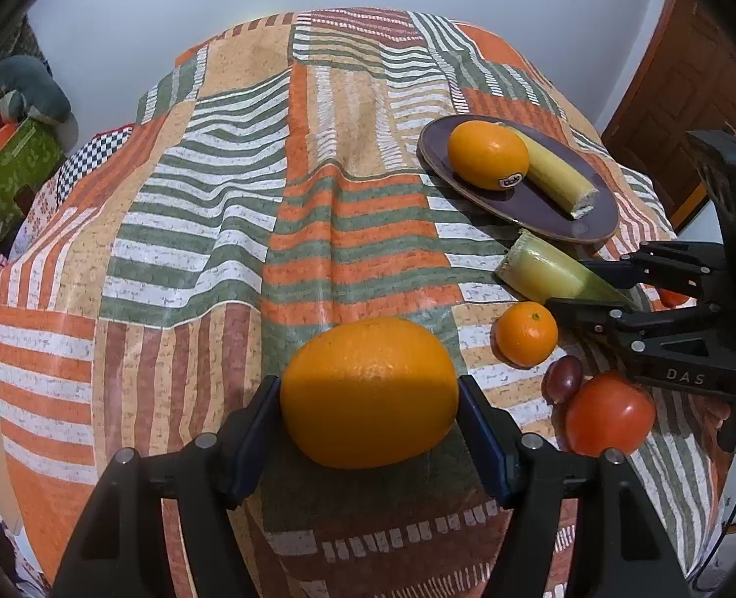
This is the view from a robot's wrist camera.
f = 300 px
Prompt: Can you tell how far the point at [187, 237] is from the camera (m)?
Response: Estimated at 0.168 m.

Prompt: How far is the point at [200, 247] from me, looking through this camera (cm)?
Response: Somewhere near 17.0 cm.

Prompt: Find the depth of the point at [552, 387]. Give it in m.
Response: The point at [552, 387] sits about 0.134 m away.

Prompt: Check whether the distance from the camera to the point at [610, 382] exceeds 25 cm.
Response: no

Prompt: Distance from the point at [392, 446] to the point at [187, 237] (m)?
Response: The distance is about 0.170 m.

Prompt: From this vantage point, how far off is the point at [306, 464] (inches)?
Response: Estimated at 4.3 in.

